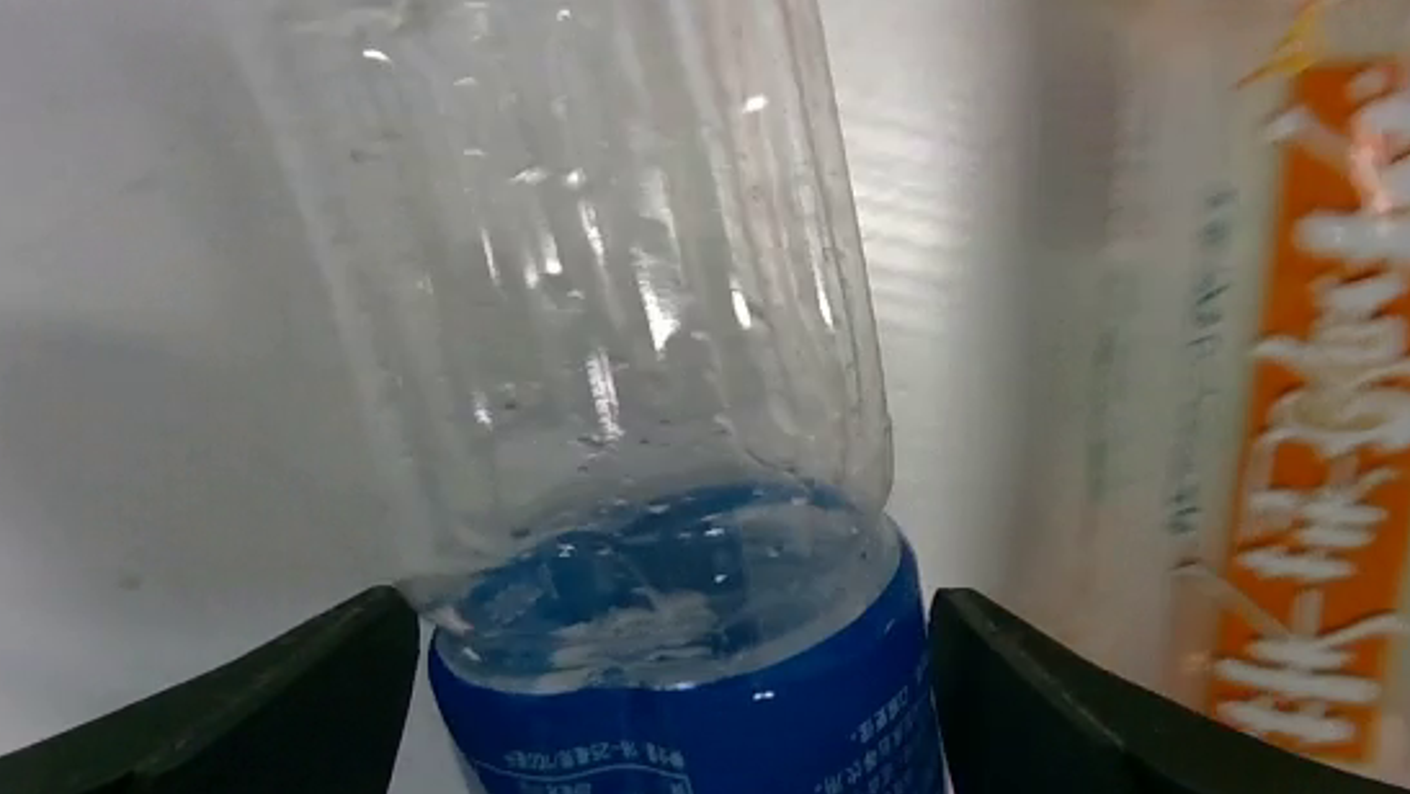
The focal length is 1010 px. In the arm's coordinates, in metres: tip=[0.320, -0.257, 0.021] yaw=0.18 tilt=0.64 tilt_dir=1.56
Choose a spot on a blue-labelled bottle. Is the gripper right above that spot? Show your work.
Blue-labelled bottle: pixel (542, 86)
Going straight down, the gripper lands at: (668, 609)
Error right in the picture ≈ -0.015 m
Error up in the picture ≈ 0.074 m
Picture right, in the arm's axes = (cos(yaw), sin(yaw)) = (cos(0.18), sin(0.18)) = (0.984, 0.179)
Picture up, in the arm's axes = (-sin(yaw), cos(yaw)) = (-0.179, 0.984)
Move = error right × picture right + error up × picture up = -0.015 × (0.984, 0.179) + 0.074 × (-0.179, 0.984) = (-0.028, 0.070) m
New position = tip + move = (0.320, -0.257) + (-0.028, 0.070) = (0.292, -0.187) m
Distance to move = √((-0.028)² + 0.070²) = 0.075 m
Lined up (within 0.02 m)? 0.075 ≥ 0.02, so no
